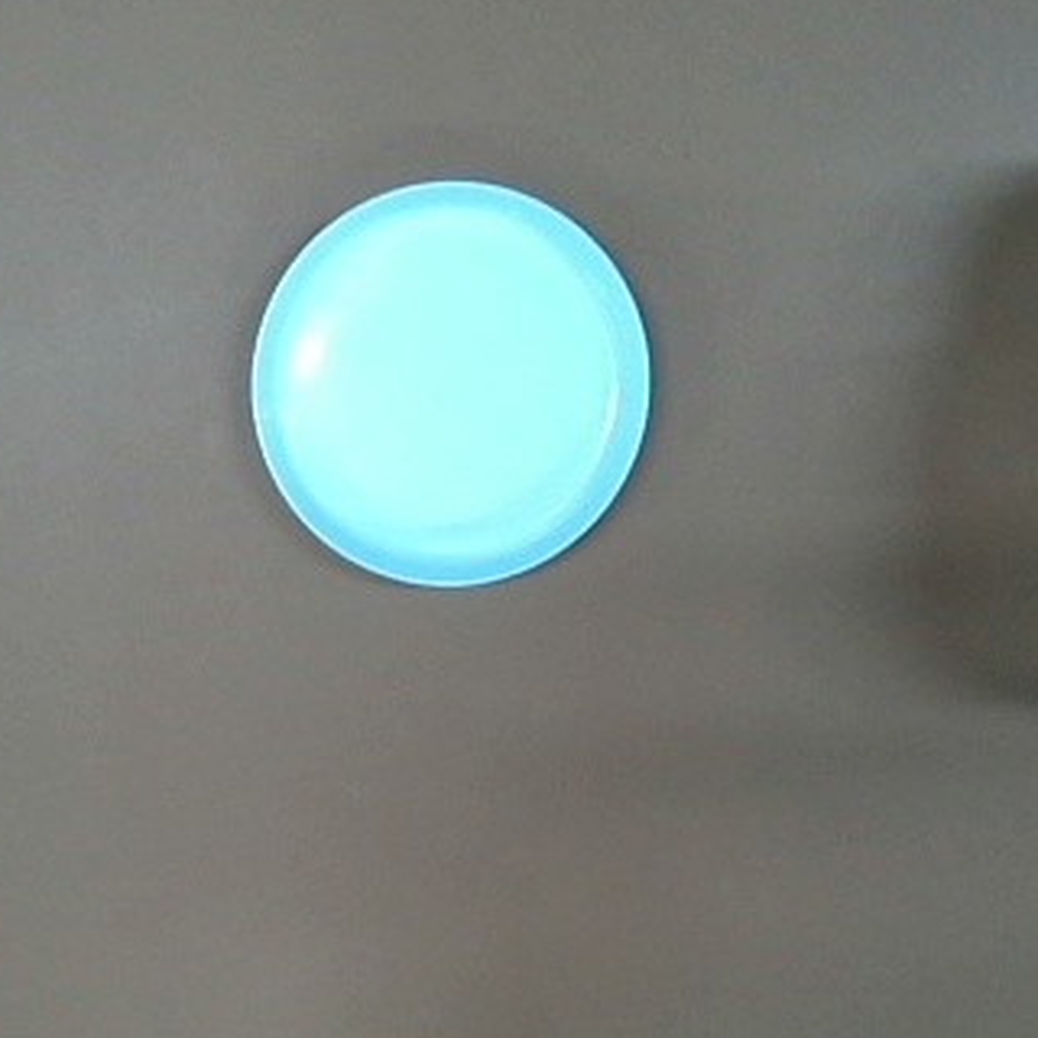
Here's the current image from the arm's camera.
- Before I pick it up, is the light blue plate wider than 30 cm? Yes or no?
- no
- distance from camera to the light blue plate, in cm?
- 60 cm
